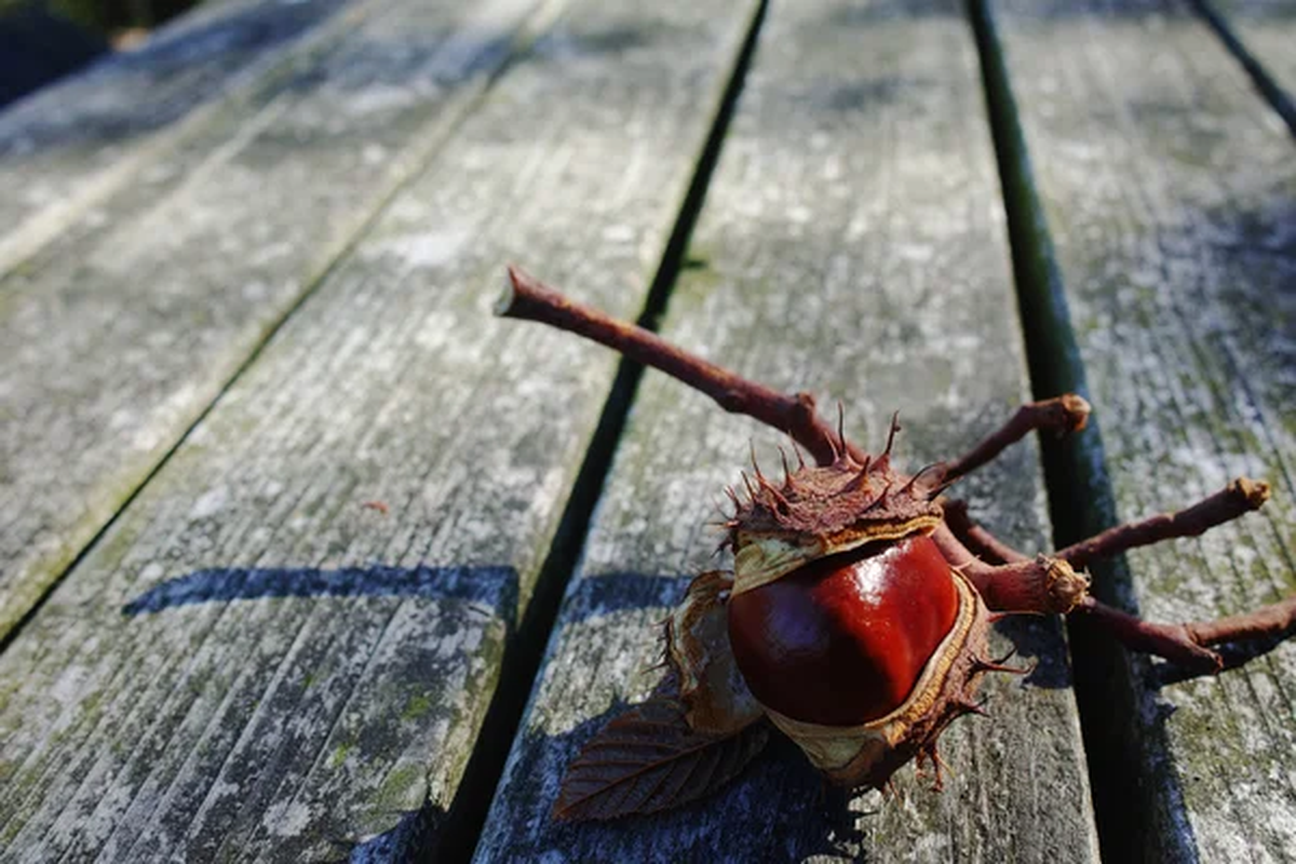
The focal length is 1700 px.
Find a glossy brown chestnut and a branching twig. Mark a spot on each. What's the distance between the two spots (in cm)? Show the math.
Glossy brown chestnut: pixel (845, 631), depth ≈ 22.1 cm
Branching twig: pixel (957, 528), depth ≈ 25.9 cm
Difference in the image plane ≈ 2.4 cm
Depth difference = 25.9 − 22.1 = 3.8 cm
Straight-line distance = √(difference in the image plane² + depth difference²) = √(2.4² + 3.8²) = 4.5 cm
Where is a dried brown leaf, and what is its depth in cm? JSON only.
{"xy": [653, 763], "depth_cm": 23.7}
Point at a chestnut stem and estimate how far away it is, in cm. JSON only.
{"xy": [677, 366], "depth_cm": 26.8}
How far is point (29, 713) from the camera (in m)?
0.262
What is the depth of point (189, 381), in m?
0.337
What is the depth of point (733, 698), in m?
0.237
